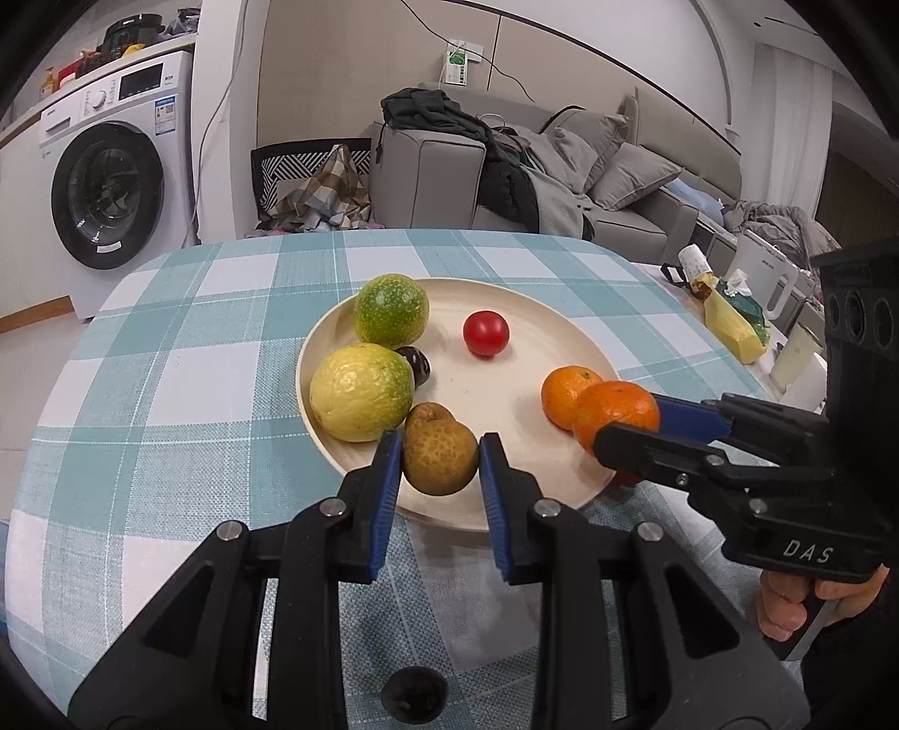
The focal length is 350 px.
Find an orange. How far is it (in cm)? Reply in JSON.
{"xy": [560, 391], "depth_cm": 18.1}
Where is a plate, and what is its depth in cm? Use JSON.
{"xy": [494, 393], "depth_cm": 20.6}
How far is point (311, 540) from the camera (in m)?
0.065
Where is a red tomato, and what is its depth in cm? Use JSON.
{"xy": [485, 331], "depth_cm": 21.7}
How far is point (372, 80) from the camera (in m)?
1.006
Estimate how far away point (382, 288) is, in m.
0.200
